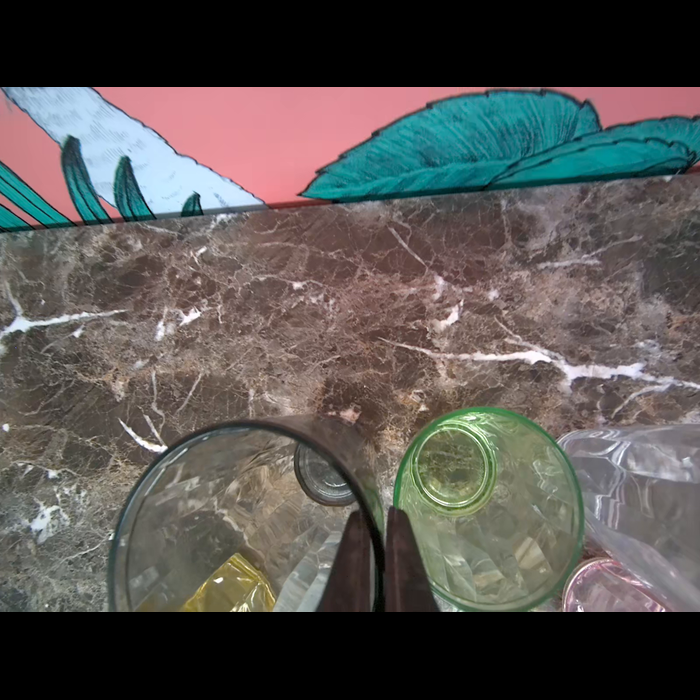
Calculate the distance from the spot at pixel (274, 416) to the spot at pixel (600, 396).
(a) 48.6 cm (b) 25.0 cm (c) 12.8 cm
(b) 25.0 cm
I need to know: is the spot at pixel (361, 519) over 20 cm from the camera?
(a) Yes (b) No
(b) No
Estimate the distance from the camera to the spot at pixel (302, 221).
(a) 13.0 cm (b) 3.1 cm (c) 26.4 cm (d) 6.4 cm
(c) 26.4 cm
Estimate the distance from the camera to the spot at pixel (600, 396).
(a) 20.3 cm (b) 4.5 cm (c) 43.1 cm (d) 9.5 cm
(a) 20.3 cm
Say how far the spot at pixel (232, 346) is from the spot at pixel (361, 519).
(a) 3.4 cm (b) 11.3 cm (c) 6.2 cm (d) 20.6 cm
(d) 20.6 cm
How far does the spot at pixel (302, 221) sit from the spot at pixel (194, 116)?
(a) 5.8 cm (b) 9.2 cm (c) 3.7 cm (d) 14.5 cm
(b) 9.2 cm
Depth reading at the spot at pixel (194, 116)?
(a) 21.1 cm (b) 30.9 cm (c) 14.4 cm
(a) 21.1 cm
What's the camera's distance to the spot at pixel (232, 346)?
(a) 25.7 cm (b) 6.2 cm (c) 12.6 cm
(a) 25.7 cm
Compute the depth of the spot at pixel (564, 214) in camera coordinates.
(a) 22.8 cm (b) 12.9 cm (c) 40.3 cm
(a) 22.8 cm
